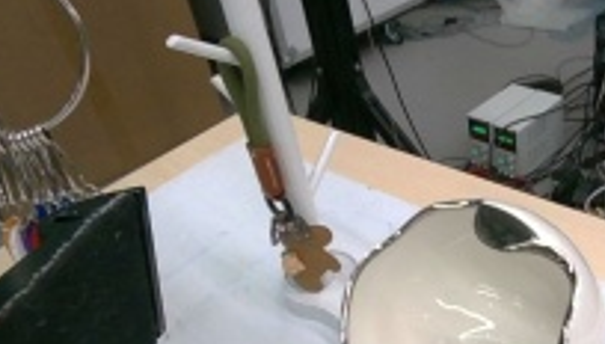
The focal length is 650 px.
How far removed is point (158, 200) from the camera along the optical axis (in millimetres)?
642

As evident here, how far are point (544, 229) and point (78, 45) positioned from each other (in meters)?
1.785

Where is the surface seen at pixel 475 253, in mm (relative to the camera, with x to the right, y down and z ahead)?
(98, 46, 353)

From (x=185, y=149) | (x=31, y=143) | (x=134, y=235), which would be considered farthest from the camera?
(x=185, y=149)

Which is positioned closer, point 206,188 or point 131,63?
point 206,188

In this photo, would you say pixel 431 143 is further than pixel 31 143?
Yes

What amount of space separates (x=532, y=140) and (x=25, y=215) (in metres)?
1.402

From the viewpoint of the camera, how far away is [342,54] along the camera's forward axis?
1511mm

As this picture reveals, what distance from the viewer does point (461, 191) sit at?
1.850 ft

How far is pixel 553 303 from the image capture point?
322 mm

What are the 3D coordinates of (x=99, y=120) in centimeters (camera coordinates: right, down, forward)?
(-58.1, -15.0, 198.6)

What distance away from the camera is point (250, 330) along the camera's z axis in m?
0.459

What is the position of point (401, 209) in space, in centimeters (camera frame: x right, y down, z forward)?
(8.4, 3.1, 53.4)

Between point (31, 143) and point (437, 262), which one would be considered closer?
point (31, 143)

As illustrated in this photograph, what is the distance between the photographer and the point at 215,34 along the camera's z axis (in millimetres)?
2506

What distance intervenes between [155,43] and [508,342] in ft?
5.903

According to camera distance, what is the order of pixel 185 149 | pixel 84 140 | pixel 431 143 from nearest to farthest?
pixel 185 149 < pixel 431 143 < pixel 84 140

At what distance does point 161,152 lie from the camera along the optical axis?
213.1 cm

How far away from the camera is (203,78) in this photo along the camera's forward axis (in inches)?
84.02

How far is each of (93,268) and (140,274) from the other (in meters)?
0.012

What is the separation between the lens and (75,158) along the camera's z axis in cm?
198.7

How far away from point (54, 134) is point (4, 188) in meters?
1.687

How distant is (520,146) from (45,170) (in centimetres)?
136.6
